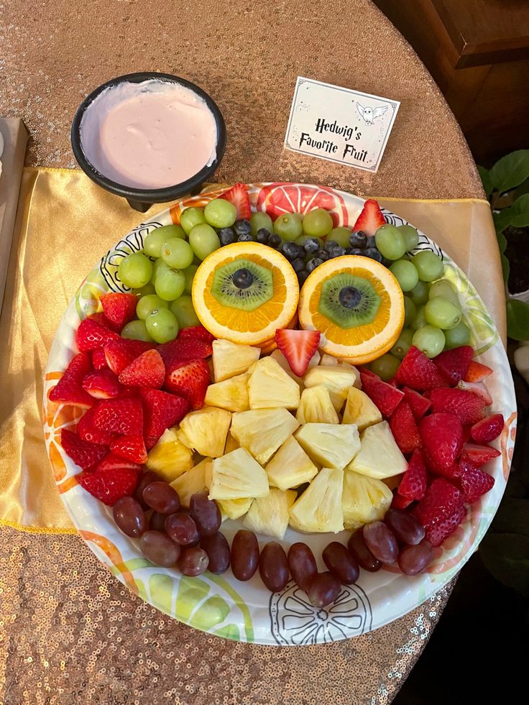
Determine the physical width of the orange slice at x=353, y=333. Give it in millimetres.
79
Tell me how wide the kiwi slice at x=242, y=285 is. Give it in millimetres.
45
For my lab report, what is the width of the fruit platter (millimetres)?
325
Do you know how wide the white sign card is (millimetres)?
82
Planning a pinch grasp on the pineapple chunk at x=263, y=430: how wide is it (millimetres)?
44
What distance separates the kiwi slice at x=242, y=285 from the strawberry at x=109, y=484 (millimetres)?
168
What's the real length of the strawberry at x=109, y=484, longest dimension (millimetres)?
39
